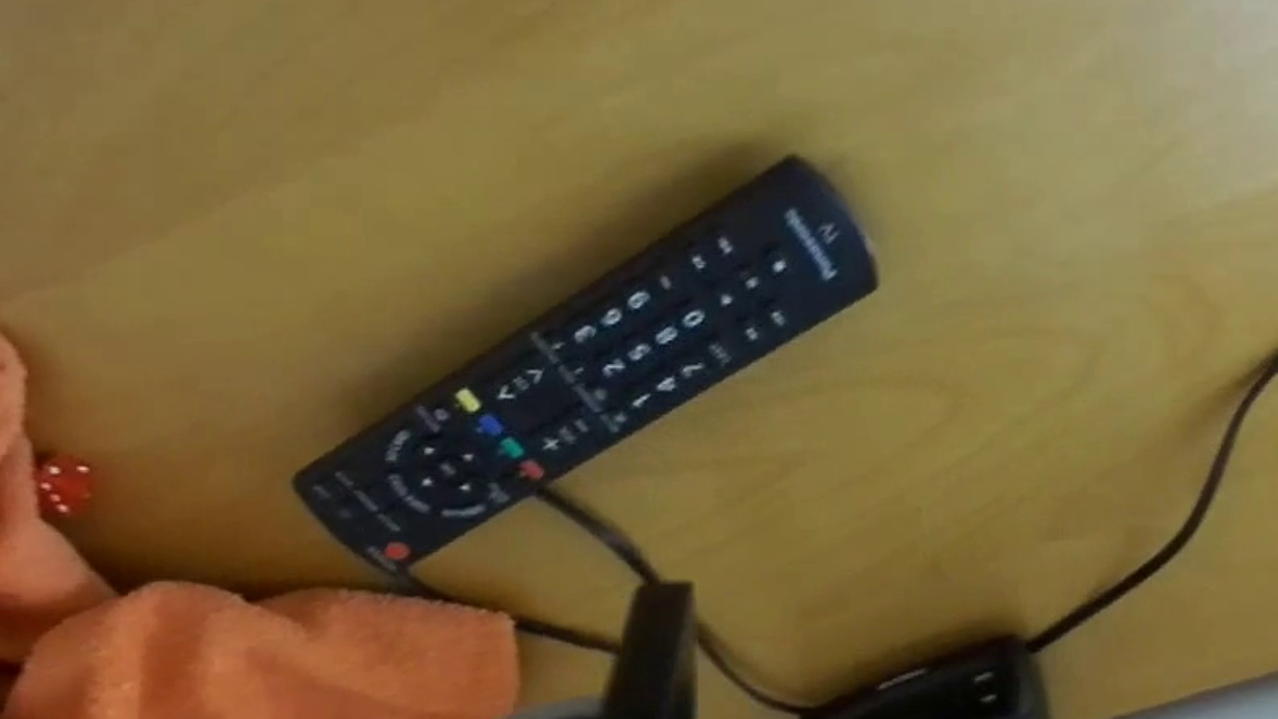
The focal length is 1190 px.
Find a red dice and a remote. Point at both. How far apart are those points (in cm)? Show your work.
Red dice: at (59, 472), depth ≈ 43.3 cm
Remote: at (765, 266), depth ≈ 36.4 cm
Gap in the image plane ≈ 26.5 cm
Depth gap = 43.3 - 36.4 = 6.9 cm
Straight-line distance = √(gap in the image plane² + depth gap²) = √(26.5² + 6.9²) = 27.4 cm
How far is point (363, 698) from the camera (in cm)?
45.4
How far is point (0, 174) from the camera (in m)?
0.37
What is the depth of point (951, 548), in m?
0.46
